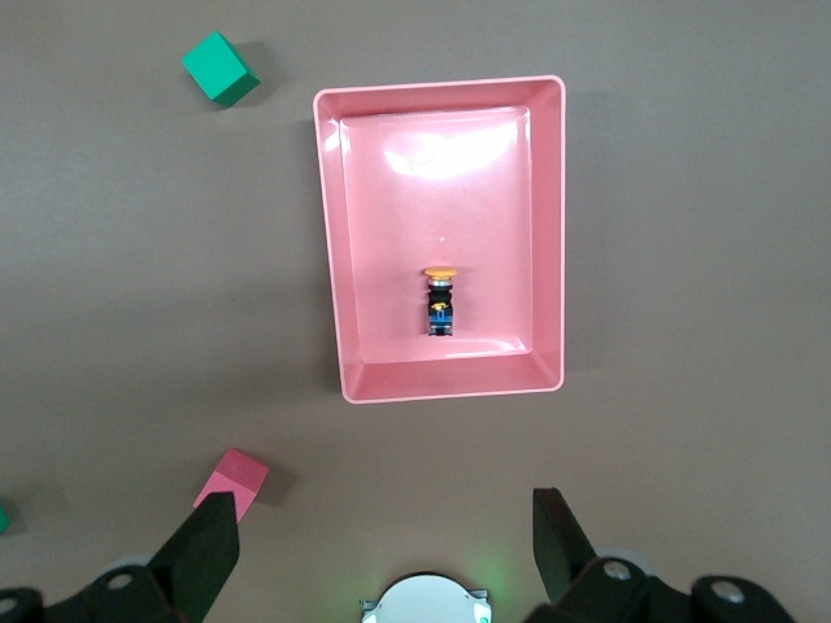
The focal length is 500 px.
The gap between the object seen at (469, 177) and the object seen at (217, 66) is 8 cm.
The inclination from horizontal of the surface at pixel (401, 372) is 86 deg.
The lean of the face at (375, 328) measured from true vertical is 90 deg.
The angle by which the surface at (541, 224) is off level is 85 deg.
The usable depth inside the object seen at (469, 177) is 9 cm.
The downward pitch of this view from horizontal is 76 deg.
